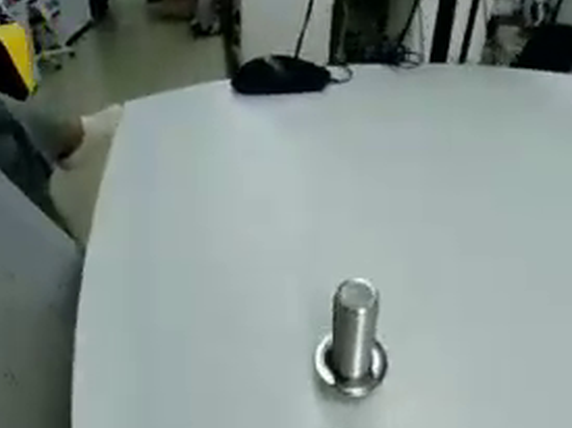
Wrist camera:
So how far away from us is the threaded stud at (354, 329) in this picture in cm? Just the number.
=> 17.7
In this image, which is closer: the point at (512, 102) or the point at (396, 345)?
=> point at (396, 345)
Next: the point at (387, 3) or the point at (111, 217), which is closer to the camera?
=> point at (111, 217)
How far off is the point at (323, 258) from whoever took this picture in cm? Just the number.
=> 28.7
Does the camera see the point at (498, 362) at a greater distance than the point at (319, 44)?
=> Nope
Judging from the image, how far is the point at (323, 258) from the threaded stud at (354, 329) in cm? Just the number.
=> 11.1
